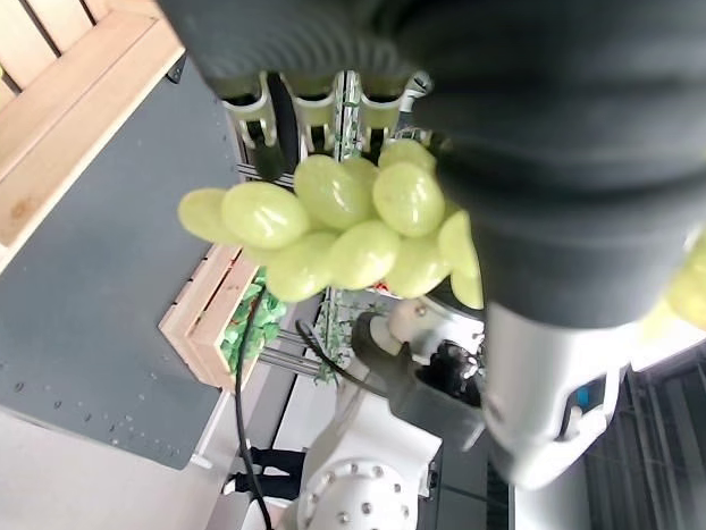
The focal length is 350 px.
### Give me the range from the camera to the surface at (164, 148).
Around 24.0 inches.

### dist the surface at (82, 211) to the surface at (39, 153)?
Somewhere around 7.1 inches.

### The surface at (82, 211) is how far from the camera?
The depth is 17.7 inches.

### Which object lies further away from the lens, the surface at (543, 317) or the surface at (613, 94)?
The surface at (543, 317), I'd say.

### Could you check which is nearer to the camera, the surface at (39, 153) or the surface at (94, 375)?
I'd say the surface at (39, 153).

